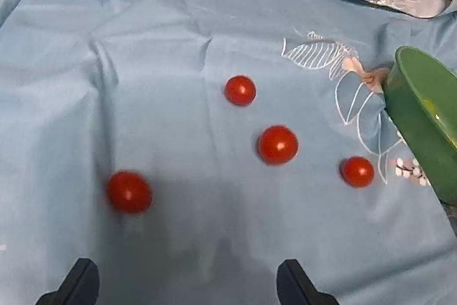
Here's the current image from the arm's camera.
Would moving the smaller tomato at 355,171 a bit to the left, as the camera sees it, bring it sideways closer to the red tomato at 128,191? yes
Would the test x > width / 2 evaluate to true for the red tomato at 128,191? no
